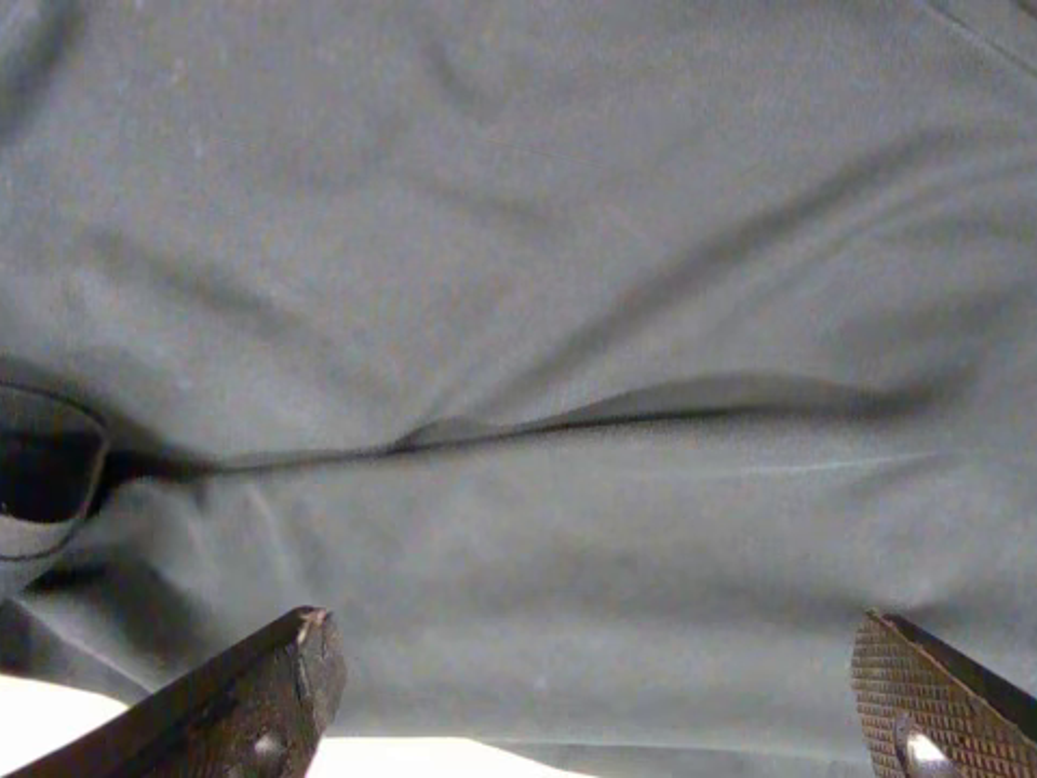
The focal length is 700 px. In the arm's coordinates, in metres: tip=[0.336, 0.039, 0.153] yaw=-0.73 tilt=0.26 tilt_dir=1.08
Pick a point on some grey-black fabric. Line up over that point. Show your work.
Grey-black fabric: at (614, 336)
Where the gripper would land: (627, 404)
Offset right in the picture ≈ -0.005 m
Offset up in the picture ≈ 0.025 m
Picture right, in the arm's axes = (cos(yaw), sin(yaw)) = (cos(-0.73), sin(-0.73)) = (0.745, -0.667)
Picture up, in the arm's axes = (-sin(yaw), cos(yaw)) = (0.667, 0.745)
Move = offset right × picture right + offset up × picture up = -0.005 × (0.745, -0.667) + 0.025 × (0.667, 0.745) = (0.013, 0.022) m
New position = tip + move = (0.336, 0.039) + (0.013, 0.022) = (0.349, 0.061) m
Length of the move = √(0.013² + 0.022²) = 0.026 m
Lined up before the move (within 0.02 m)? 0.026 ≥ 0.02, so no
